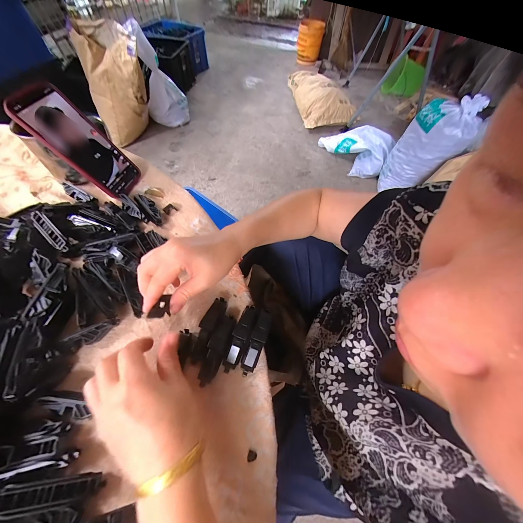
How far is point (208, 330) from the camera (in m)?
0.264
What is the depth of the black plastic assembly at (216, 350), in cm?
26.2
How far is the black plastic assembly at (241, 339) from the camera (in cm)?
27.2
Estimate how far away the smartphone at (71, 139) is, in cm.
33.3
